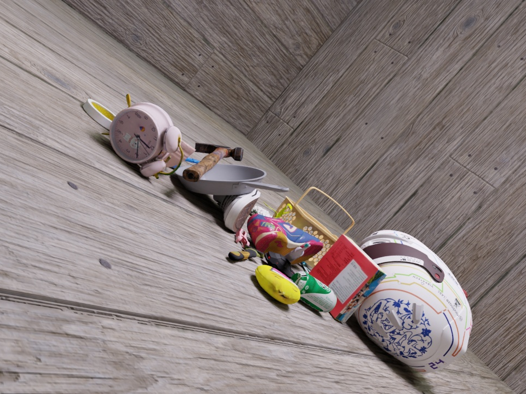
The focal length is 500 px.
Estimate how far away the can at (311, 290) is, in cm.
100.5
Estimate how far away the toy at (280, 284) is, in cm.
89.5
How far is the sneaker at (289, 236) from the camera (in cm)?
115.5
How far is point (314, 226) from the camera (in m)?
1.220
